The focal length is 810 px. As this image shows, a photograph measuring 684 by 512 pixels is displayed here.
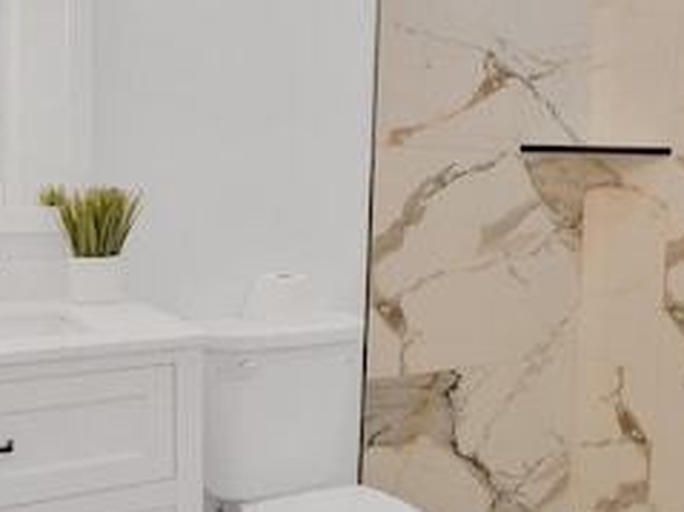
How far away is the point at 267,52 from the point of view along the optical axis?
74.7 inches

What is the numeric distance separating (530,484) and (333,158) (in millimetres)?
1194

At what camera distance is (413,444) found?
7.31ft

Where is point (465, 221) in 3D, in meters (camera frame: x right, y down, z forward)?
(0.33, -0.10, 2.27)

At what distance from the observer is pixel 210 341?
1675 millimetres

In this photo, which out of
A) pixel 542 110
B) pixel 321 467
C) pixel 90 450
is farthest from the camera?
pixel 542 110

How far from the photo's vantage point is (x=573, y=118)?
2.47 metres

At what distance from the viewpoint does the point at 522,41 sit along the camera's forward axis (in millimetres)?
2326

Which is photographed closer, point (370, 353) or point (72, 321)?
point (72, 321)

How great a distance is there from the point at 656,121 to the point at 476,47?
0.56m

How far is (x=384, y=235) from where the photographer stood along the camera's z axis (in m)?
2.13

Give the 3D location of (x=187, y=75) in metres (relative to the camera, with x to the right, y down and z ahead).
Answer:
(-0.35, -0.40, 1.79)

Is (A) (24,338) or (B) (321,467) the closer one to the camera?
(A) (24,338)

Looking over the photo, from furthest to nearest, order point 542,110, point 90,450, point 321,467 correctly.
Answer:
point 542,110, point 321,467, point 90,450

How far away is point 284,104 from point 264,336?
22.6 inches

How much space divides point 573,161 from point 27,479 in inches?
72.8

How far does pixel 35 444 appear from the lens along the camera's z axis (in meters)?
1.21

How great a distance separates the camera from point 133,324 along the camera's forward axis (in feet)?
4.62

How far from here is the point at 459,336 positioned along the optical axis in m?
2.30

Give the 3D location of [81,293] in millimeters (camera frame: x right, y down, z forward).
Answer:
(-534, 75, 1609)

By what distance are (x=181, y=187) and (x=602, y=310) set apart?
138 centimetres

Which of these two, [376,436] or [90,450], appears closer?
[90,450]

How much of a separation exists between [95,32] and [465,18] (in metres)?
1.01
